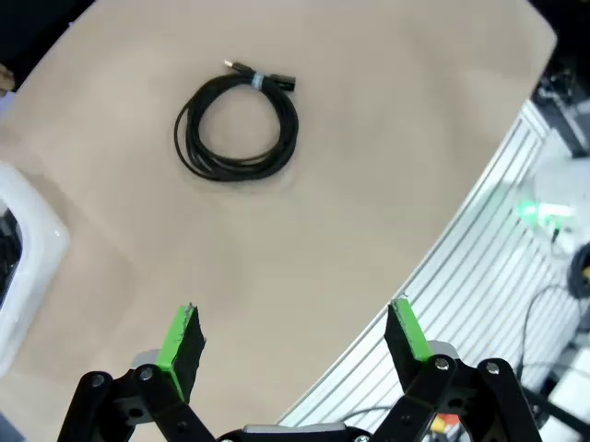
**I'd like to know the distance between the point at 209,327 and the point at 509,204.
(A) 589 mm
(B) 948 mm**
(A) 589 mm

**I'd like to know the distance between the point at 456,103 and the point at 130,223.
(A) 745 mm
(B) 458 mm
(C) 281 mm
(D) 1214 mm**
(B) 458 mm

**I'd like to know the distance between the point at 496,54 and the point at 278,96.
(A) 366 mm
(B) 730 mm**
(A) 366 mm

**is the point at 509,204 more distant from the lens than the point at 456,103
(A) No
(B) Yes**
(B) Yes

**I'd like the distance from the camera to the point at 496,54.
(A) 678 mm
(B) 414 mm
(C) 1819 mm
(D) 1111 mm**
(B) 414 mm

**What distance separates the point at 96,25 from the camera?
(A) 359 mm
(B) 145 mm
(C) 564 mm
(D) 228 mm**
(A) 359 mm

